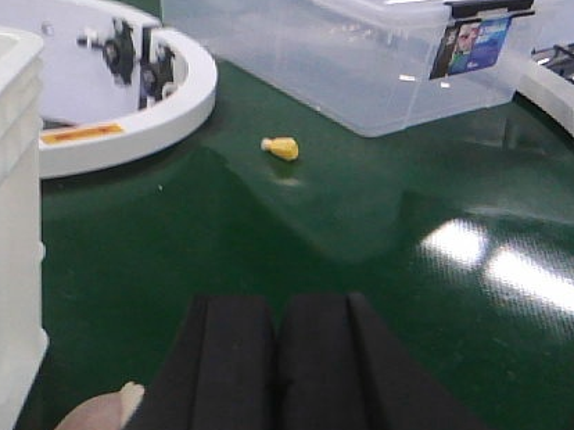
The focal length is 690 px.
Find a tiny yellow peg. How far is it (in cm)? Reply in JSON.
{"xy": [283, 149], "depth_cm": 80.1}
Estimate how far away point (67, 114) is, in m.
1.17
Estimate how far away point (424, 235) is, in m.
0.68
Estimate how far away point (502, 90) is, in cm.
102.0
